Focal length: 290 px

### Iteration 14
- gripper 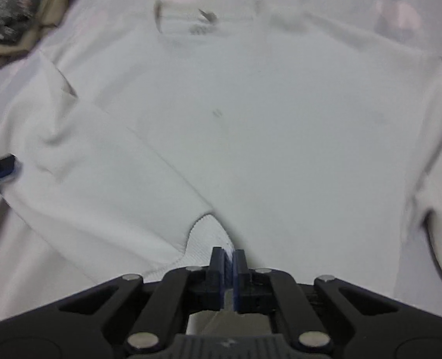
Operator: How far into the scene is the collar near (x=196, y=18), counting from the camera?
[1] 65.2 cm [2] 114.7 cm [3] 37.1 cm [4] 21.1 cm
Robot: [3]

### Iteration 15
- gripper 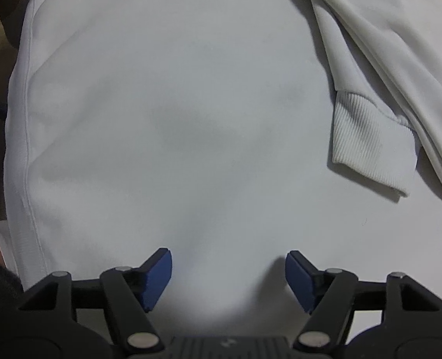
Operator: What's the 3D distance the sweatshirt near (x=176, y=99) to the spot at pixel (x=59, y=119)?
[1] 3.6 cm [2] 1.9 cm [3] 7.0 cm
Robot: [3]
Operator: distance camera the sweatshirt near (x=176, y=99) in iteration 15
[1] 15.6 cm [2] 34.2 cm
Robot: [1]
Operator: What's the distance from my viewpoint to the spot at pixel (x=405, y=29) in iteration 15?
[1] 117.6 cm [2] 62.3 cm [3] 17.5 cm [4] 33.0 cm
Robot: [3]
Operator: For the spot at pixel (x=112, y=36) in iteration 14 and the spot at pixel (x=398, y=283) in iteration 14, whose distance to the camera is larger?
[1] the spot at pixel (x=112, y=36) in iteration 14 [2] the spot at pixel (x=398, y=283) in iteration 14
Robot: [1]
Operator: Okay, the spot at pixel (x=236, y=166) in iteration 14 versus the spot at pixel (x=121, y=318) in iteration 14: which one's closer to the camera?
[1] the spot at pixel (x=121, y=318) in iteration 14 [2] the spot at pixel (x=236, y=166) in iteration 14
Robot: [1]
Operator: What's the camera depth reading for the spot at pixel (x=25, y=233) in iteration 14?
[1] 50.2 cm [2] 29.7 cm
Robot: [2]
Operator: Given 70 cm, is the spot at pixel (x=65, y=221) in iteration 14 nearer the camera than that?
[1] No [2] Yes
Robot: [2]
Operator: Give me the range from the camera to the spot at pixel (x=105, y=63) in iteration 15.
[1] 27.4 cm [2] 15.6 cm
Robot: [2]
